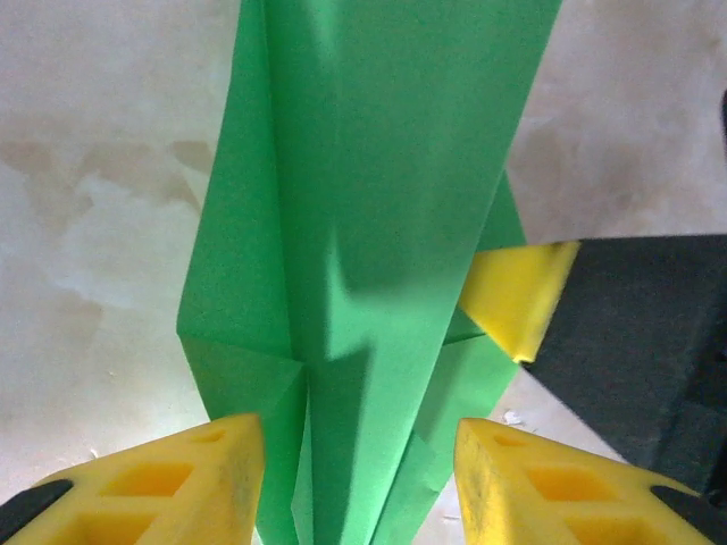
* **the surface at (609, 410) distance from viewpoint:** 4.0 inches
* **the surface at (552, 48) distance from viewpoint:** 6.4 inches
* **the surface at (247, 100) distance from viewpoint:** 4.5 inches
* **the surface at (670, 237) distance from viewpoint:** 4.0 inches
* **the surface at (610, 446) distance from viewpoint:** 4.0 inches
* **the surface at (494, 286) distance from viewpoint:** 5.0 inches
